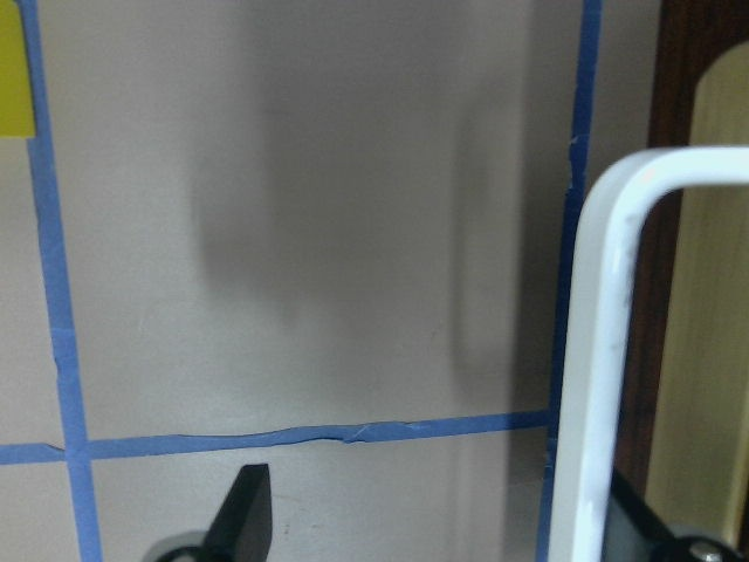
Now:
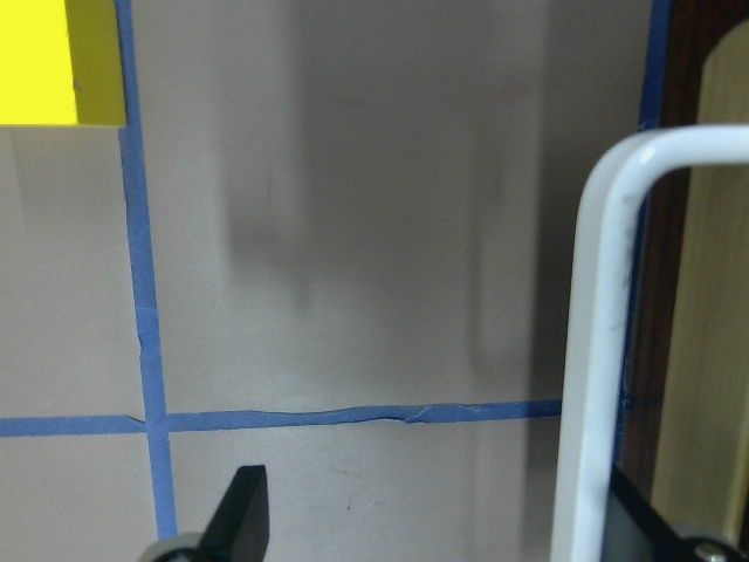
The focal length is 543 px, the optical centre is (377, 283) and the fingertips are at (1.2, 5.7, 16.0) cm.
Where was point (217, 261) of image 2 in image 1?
[138, 279]
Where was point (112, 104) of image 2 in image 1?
[18, 114]
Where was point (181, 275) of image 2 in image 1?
[100, 294]
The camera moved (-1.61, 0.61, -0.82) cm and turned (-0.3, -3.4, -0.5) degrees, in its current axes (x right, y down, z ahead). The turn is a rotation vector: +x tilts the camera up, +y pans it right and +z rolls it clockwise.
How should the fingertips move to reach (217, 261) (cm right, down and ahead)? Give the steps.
Match in image 1: (138, 279)
Lens distortion: small
Without the rotation = (138, 279) rotated by (0.3, 3.4, 0.5) degrees = (176, 274)
Parallax in x = 176 - 217 = -41 px
Pixels from centre = 176 - 377 = -201 px
Depth = (focal length * move right - pixels from centre * move ahead) / parallax = (543 * (-1.61) - (-201) * (-0.82)) / (-41) = (-874.23 - 164.82) / (-41) = -1039.05 / (-41) = 25.3 cm
Right of the camera = (x - centre x) * depth / focal length = (217 - 377) * 25.3 / 543 = -7.5 cm
Down from the camera = (y - centre y) * depth / focal length = (261 - 283) * 25.3 / 543 = -1.0 cm
Offset = (right, down, depth) - fingertips = (-7.5, -1.0, 25.3) - (1.2, 5.7, 16.0) = (-8.7, -6.7, 9.3) cm
Between the fingers? no
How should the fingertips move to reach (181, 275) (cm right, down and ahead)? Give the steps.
Match in image 1: (100, 294)
Lens distortion: small
Without the rotation = (100, 294) rotated by (0.3, 3.4, 0.5) degrees = (139, 289)
Parallax in x = 139 - 181 = -42 px
Pixels from centre = 139 - 377 = -238 px
Depth = (focal length * move right - pixels from centre * move ahead) / parallax = (543 * (-1.61) - (-238) * (-0.82)) / (-42) = (-874.23 - 195.16) / (-42) = -1069.39 / (-42) = 25.5 cm
Right of the camera = (x - centre x) * depth / focal length = (181 - 377) * 25.5 / 543 = -9.2 cm
Down from the camera = (y - centre y) * depth / focal length = (275 - 283) * 25.5 / 543 = -0.4 cm
Offset = (right, down, depth) - fingertips = (-9.2, -0.4, 25.5) - (1.2, 5.7, 16.0) = (-10.4, -6.1, 9.5) cm
Between the fingers? no
